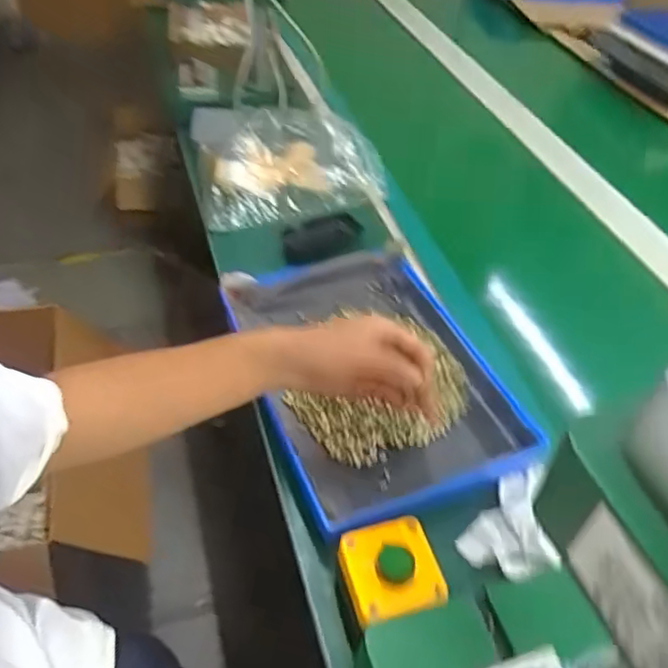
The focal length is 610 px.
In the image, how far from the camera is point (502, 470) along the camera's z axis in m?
0.577

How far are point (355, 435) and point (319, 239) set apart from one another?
0.322 meters

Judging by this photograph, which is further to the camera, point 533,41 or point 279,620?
point 533,41

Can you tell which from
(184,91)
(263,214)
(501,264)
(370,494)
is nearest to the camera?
(370,494)

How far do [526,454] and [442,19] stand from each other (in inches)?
73.67

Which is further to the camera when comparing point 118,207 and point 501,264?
point 501,264

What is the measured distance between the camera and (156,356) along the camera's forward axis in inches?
21.21

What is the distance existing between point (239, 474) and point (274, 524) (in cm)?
13.0

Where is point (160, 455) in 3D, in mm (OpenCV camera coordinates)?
(-380, 266, 1326)

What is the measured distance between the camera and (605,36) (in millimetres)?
1309

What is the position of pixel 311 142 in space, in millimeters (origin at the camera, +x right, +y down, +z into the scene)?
(-35, -295, 936)

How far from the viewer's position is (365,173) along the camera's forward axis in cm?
90.6

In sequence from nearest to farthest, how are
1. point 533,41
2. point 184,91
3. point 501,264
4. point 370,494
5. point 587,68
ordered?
1. point 370,494
2. point 184,91
3. point 587,68
4. point 533,41
5. point 501,264

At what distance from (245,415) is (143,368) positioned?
812 millimetres

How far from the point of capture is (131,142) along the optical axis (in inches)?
79.41

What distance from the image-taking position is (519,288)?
234.1 cm

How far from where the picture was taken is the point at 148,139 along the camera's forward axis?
2.007 meters

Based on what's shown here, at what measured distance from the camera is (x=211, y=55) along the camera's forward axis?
3.675 feet

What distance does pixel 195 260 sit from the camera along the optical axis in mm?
1642

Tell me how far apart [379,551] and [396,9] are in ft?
5.051

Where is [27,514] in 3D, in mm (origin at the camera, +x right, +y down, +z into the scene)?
(-614, 361, 1216)

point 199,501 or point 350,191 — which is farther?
point 199,501

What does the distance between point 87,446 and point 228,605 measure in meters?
0.911
